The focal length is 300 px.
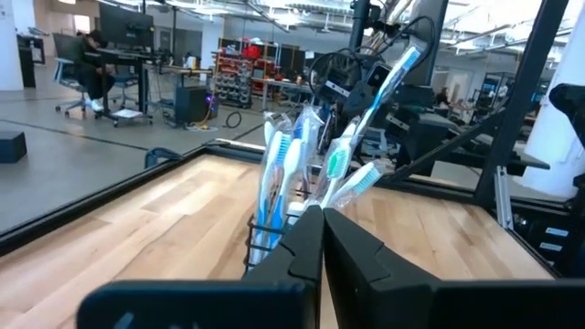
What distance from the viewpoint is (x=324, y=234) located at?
0.087 m

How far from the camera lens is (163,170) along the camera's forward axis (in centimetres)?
60.8

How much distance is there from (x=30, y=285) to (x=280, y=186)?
279mm

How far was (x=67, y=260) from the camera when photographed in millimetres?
341

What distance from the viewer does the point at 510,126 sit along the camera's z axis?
2.115ft

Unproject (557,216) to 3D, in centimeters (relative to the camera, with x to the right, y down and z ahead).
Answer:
(60.7, 11.3, 67.8)

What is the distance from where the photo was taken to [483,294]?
35 millimetres

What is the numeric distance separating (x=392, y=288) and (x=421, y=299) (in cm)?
1.2

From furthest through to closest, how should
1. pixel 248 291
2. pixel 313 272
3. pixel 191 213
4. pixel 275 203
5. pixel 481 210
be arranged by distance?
pixel 481 210, pixel 191 213, pixel 275 203, pixel 313 272, pixel 248 291

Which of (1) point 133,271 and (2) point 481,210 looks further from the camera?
(2) point 481,210

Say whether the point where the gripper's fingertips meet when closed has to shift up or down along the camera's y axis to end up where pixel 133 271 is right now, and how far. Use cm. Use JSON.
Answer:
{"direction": "down", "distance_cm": 10.2}

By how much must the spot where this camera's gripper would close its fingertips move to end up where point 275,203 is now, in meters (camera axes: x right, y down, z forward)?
(-0.029, 0.015, 0.173)

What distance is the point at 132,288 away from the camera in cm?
3.4

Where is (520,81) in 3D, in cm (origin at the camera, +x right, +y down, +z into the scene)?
(46.9, -17.9, 61.0)

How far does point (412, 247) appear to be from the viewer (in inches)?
18.95

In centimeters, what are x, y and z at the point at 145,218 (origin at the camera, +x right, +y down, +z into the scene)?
(-22.5, 7.7, 44.3)

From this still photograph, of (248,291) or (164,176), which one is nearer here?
(248,291)

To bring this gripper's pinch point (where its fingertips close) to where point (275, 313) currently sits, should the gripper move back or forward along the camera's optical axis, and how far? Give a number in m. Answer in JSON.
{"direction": "back", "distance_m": 0.074}

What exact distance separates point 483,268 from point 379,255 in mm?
492

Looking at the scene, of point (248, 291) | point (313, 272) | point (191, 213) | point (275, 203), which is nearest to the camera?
point (248, 291)

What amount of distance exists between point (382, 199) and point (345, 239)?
0.602 meters

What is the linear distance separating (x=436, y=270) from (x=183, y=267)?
0.350 meters

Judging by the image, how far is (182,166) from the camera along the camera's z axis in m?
0.652

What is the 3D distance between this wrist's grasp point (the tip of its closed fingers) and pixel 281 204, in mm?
174

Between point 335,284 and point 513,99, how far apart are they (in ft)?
2.389

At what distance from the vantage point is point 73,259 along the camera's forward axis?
34.4cm
